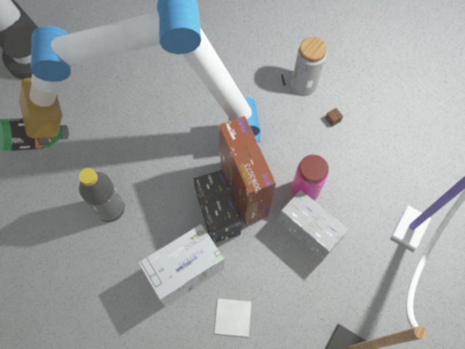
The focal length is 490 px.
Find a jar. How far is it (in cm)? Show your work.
Location: (309, 65)
Edge pixels: (295, 62), (322, 69)
Span in the image = √((322 - 295)² + (69 - 62)²) = 28 px
Actual span ≈ 6.1 cm
Distance from the camera = focal length · actual span / span in the image = 490 · 6.1 / 28 = 106.8 cm
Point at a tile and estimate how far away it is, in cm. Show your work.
Location: (232, 318)
Edge pixels: (231, 335), (234, 300)
Span in the image = √((234 - 231)² + (335 - 300)²) = 35 px
Actual span ≈ 6.7 cm
Distance from the camera = focal length · actual span / span in the image = 490 · 6.7 / 35 = 93.8 cm
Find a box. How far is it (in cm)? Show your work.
Location: (312, 225)
Edge pixels: (287, 204), (335, 245)
Span in the image = √((335 - 287)² + (245 - 204)²) = 63 px
Actual span ≈ 12.4 cm
Distance from the camera = focal length · actual span / span in the image = 490 · 12.4 / 63 = 96.4 cm
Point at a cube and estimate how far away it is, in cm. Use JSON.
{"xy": [333, 117], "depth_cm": 113.7}
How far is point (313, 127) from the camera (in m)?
1.157
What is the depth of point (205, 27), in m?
1.268
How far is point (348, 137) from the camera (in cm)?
114.8
